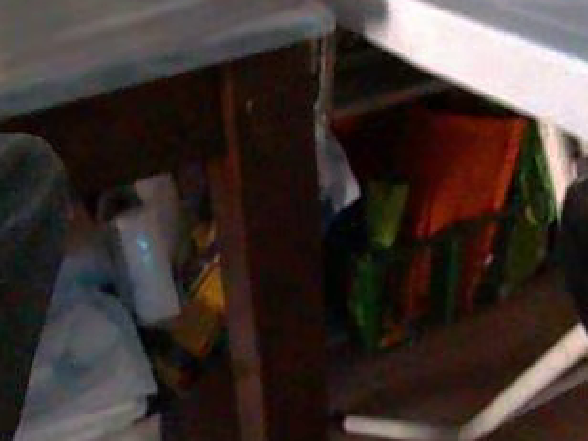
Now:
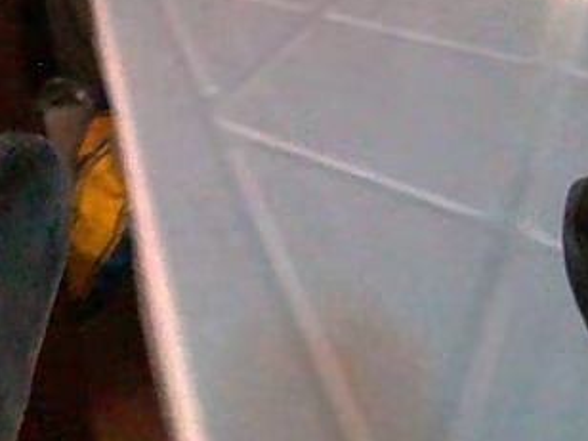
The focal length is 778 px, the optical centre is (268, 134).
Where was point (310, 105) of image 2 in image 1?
out of view
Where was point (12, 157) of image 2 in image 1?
on the gripper
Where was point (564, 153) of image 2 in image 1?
out of view
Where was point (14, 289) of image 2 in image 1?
on the gripper
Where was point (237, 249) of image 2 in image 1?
out of view
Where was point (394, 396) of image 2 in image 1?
out of view
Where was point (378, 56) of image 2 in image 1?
out of view
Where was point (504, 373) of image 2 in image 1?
out of view
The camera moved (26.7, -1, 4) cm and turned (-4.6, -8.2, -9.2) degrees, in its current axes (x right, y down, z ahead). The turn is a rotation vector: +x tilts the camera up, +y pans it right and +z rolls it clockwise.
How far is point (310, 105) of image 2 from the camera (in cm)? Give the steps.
In image 1: out of view, so can't triangulate
Estimated depth ~ 27.6 cm
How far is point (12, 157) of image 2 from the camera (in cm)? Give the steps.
In image 1: it moves with the camera, so can't triangulate
Estimated depth ~ 9.2 cm
